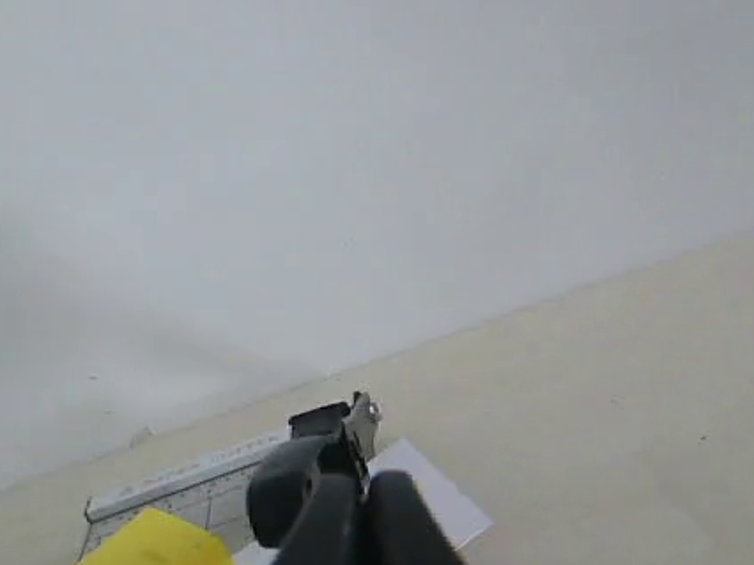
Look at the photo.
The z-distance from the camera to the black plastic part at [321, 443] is 27.2 centimetres.
